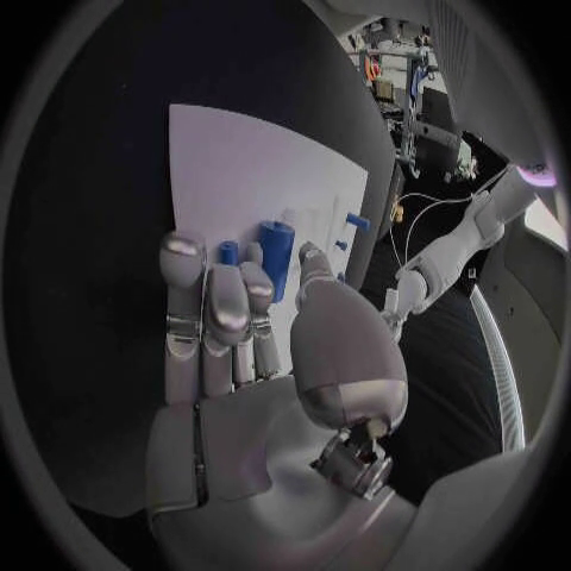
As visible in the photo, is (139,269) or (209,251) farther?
(209,251)

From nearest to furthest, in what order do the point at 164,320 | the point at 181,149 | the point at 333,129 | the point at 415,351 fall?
1. the point at 181,149
2. the point at 164,320
3. the point at 333,129
4. the point at 415,351

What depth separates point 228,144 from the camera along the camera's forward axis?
0.308ft

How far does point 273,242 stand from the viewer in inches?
4.94

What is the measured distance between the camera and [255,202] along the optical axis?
0.131 m

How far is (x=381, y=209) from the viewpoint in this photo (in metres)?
0.554

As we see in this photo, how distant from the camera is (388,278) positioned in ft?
5.980

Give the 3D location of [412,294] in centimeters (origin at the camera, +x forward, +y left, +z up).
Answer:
(31.9, -32.4, -1.9)

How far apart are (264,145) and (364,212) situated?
364mm

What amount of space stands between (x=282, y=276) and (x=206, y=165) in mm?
93

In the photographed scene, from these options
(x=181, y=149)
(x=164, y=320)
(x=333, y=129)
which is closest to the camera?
(x=181, y=149)

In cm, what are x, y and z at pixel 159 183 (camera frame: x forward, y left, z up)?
(7.4, 7.3, 4.9)

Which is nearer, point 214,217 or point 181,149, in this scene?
point 181,149

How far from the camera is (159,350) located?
0.111 m

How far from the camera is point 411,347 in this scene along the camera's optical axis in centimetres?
108.2

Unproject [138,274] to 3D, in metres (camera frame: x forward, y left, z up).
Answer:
(0.082, 0.095, 0.006)

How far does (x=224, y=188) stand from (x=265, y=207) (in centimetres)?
4.5

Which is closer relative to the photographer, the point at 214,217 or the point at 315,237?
the point at 214,217

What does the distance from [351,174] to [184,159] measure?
0.267m

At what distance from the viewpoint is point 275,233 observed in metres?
0.123

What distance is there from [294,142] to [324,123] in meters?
0.061

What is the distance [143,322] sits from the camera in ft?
0.308

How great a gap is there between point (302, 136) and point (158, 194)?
0.457 ft
